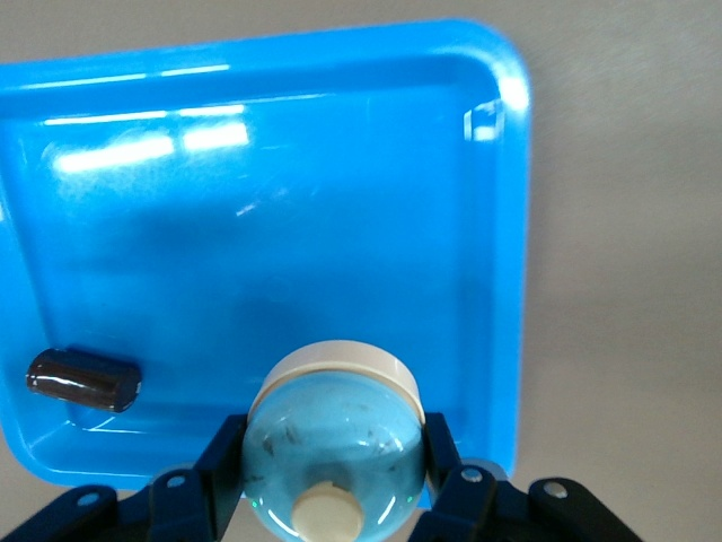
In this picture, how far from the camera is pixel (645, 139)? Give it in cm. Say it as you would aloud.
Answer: Twenty-two centimetres
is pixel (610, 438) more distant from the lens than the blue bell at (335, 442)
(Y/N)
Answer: Y
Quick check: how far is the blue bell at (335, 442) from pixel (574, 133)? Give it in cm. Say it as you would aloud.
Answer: Nineteen centimetres
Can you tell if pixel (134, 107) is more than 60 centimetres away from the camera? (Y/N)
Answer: N
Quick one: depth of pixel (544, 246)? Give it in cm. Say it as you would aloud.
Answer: Twenty-four centimetres
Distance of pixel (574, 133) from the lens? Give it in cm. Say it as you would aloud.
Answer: Twenty-two centimetres
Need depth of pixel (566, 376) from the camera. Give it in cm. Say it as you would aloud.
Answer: Twenty-six centimetres
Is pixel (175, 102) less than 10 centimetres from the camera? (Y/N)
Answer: N
